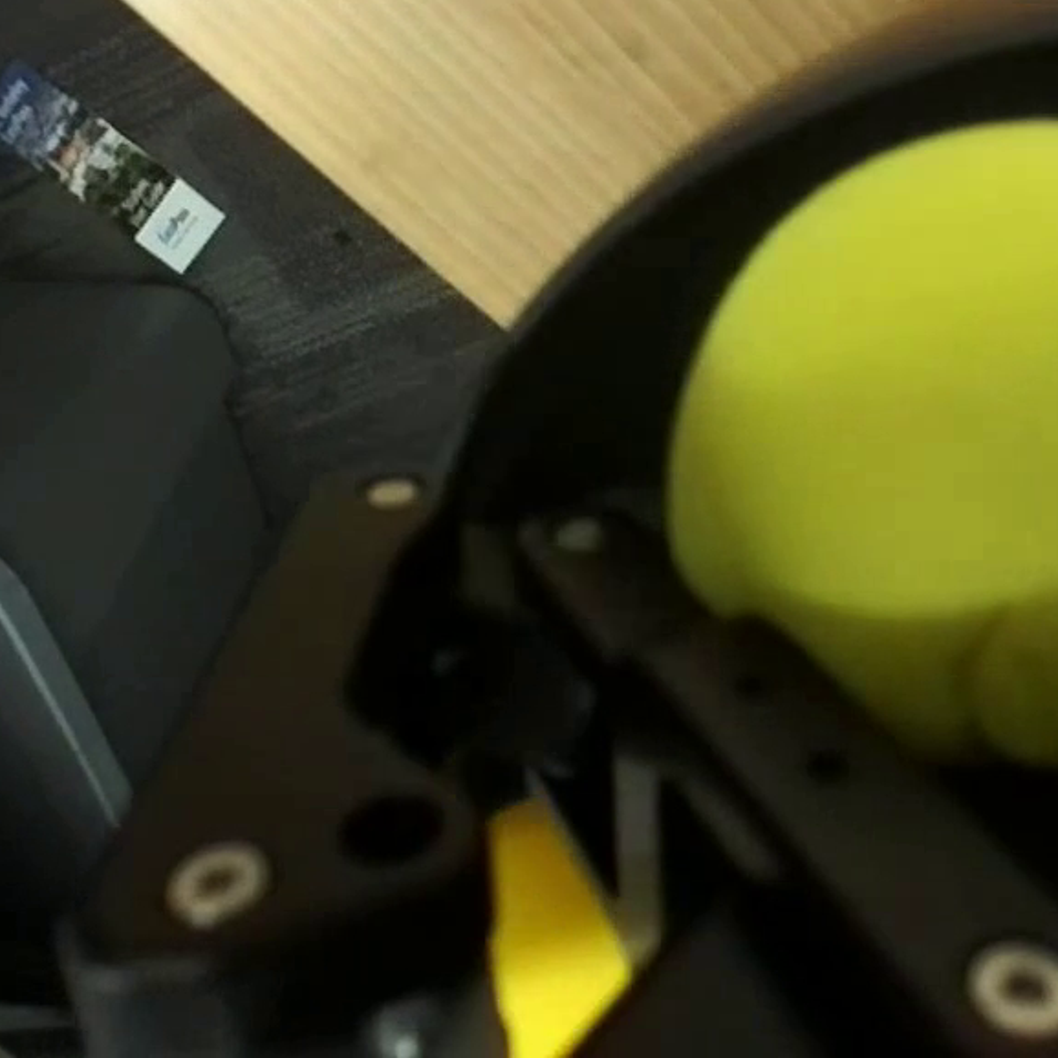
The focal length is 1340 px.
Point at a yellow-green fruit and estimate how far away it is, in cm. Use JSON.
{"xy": [1049, 447], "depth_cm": 10.6}
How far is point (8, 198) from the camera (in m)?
1.088
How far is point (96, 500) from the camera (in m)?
0.952
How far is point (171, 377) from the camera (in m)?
1.055
